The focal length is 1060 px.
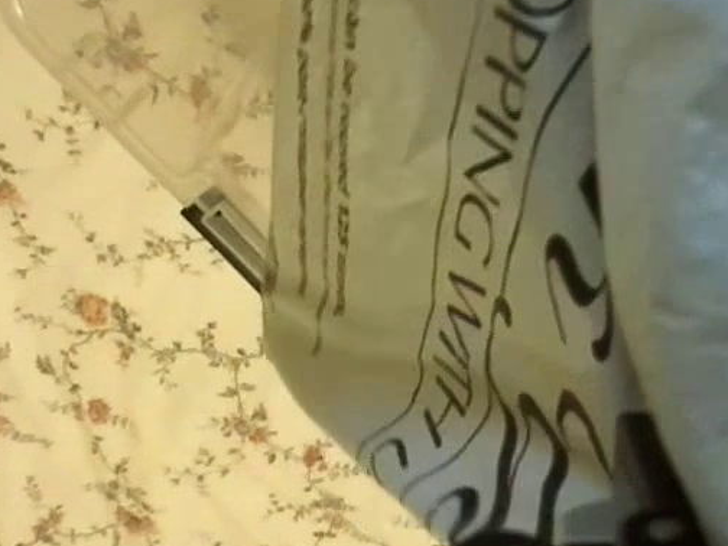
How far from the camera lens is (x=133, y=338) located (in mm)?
919

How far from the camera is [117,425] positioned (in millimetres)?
972

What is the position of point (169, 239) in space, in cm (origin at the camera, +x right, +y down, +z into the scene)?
(-14.9, -2.5, 85.5)

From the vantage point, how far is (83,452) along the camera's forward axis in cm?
99.9

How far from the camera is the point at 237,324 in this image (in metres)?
0.887

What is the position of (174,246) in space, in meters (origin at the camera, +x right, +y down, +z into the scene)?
(-0.147, -0.020, 0.858)

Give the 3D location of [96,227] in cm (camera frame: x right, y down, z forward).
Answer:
(-20.8, -3.4, 86.7)

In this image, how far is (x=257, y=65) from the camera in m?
0.752

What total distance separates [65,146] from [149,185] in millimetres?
65

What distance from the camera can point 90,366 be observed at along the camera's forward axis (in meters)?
0.944

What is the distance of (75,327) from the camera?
926 millimetres

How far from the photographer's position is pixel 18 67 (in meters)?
0.797

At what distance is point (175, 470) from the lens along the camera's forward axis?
98.6 centimetres

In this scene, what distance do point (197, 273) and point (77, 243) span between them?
0.098 meters
